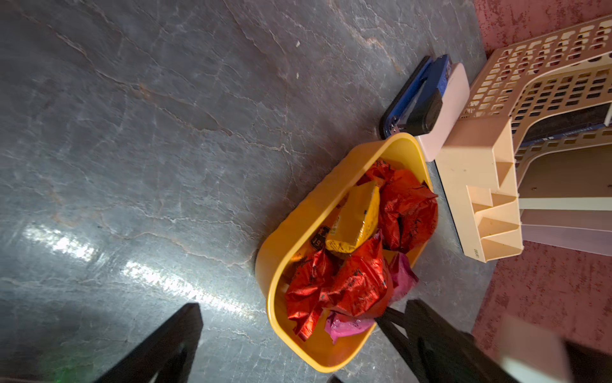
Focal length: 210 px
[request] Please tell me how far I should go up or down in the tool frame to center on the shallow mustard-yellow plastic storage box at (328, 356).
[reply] Down 6.7 inches
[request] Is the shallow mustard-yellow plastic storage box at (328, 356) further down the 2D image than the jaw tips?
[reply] Yes
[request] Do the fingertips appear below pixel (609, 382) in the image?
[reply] No
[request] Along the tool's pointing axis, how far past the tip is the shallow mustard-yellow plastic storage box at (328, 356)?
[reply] 2.8 inches
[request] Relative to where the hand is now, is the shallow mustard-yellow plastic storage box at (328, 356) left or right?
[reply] Right
